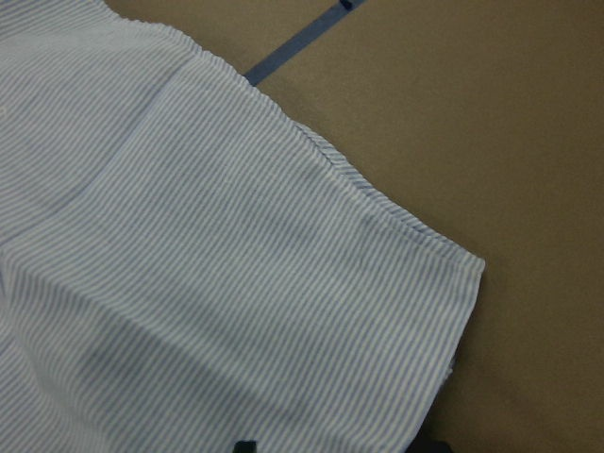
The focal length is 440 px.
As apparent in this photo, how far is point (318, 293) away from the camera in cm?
17.1

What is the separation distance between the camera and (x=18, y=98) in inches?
8.13

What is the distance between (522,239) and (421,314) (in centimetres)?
5.1

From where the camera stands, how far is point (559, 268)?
166 mm

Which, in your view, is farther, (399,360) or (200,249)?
(200,249)

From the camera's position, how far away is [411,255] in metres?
0.174

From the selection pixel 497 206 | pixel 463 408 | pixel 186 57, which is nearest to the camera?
pixel 463 408

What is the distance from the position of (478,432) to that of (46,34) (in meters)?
0.274

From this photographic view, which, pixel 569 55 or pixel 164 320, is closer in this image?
pixel 164 320

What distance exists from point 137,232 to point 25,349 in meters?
0.063

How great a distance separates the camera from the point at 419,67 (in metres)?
0.205

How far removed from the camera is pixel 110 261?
0.177 meters

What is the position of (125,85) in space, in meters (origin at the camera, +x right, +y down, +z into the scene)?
(-0.085, -0.067, 0.208)

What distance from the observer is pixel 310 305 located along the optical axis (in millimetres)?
169

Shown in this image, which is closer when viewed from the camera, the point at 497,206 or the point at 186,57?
the point at 497,206

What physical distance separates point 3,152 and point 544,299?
0.772 ft

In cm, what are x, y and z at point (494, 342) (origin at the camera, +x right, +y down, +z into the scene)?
(7.1, 4.3, 16.2)

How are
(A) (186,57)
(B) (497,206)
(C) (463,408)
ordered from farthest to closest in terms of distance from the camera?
(A) (186,57), (B) (497,206), (C) (463,408)

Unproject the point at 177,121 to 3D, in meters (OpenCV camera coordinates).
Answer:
(-0.057, -0.048, 0.200)

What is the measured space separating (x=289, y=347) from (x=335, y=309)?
0.023 metres

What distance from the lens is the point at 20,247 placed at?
172 mm

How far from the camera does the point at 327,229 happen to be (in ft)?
0.599

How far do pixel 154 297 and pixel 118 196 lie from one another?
0.050 m
